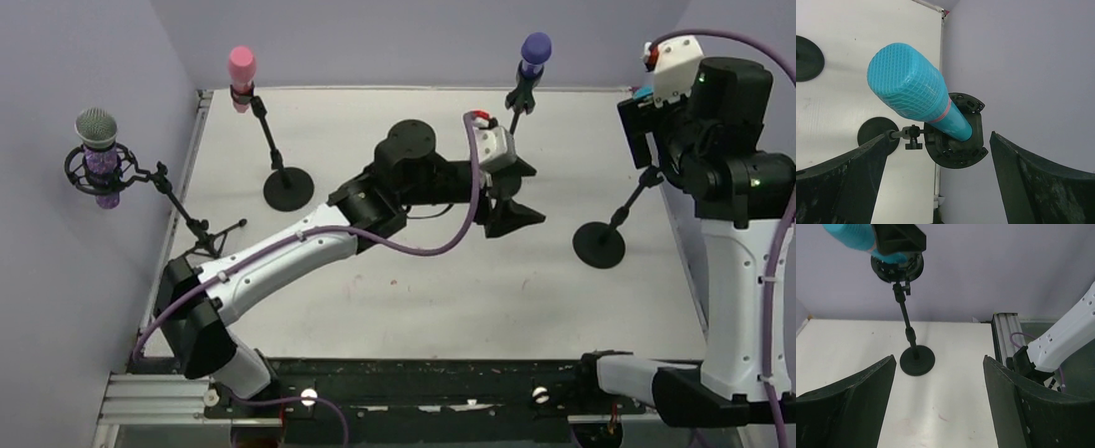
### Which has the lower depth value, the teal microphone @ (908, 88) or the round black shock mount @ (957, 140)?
It looks like the teal microphone is nearer.

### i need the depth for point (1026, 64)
I'd estimate 38.9 centimetres.

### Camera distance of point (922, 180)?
54.7 centimetres, roughly.

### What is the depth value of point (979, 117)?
Depth: 27.3 centimetres.

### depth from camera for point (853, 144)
The camera is 46.6 centimetres from point (853, 144).

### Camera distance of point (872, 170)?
11.4 centimetres, roughly.

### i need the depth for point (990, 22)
49.7 centimetres, roughly.

